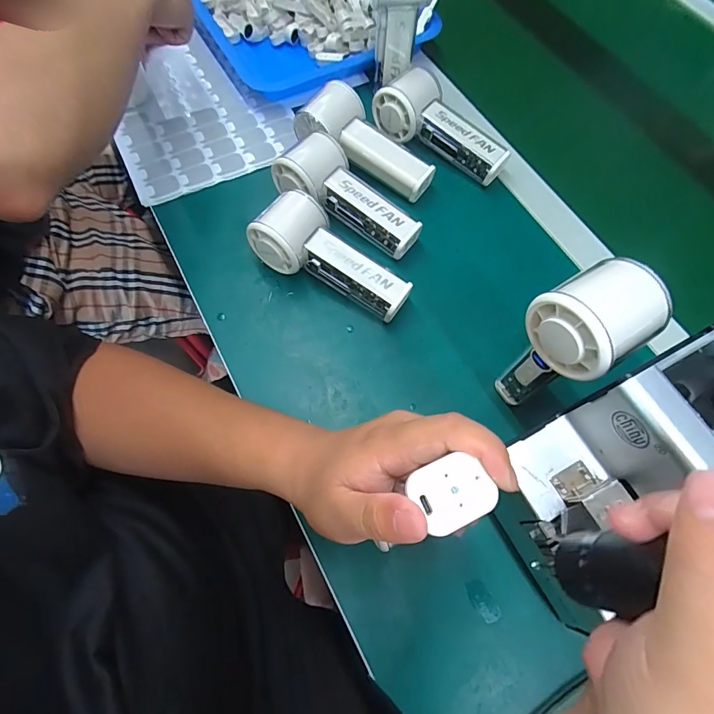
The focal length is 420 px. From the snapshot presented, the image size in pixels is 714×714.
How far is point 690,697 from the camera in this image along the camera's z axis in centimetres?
11.3

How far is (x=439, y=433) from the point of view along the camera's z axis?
0.650ft

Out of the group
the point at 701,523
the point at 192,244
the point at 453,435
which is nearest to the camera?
the point at 701,523

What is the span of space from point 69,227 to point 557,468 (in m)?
0.70

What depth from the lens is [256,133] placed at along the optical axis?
46.9 cm

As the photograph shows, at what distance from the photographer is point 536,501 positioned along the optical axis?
25.9 centimetres

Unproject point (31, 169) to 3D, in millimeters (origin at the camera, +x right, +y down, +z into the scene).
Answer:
(-203, -117, 260)

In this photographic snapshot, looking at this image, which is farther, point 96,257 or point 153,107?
point 96,257

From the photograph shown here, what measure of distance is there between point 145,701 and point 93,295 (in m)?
0.52

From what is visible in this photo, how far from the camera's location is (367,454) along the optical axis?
8.38 inches

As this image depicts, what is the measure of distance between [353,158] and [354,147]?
0.45 inches

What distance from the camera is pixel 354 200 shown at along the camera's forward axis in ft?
1.31

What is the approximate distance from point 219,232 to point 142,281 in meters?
0.25

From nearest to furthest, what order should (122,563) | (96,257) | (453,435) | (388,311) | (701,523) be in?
(701,523)
(453,435)
(122,563)
(388,311)
(96,257)

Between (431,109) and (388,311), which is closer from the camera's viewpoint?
(388,311)

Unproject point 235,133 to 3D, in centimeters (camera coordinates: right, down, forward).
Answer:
(-13.6, -24.9, 46.6)

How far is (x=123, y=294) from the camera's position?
2.006 feet

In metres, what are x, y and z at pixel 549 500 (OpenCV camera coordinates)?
(0.119, 0.088, 0.257)

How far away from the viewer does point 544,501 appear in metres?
0.26

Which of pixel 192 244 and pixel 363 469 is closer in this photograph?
pixel 363 469

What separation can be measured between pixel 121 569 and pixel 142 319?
45.3cm

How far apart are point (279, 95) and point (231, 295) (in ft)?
0.83

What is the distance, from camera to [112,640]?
248 millimetres
